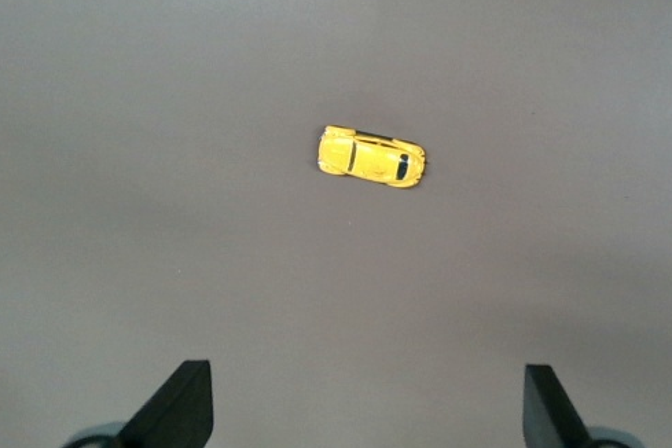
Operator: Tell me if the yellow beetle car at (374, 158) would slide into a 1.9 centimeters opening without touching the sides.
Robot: no
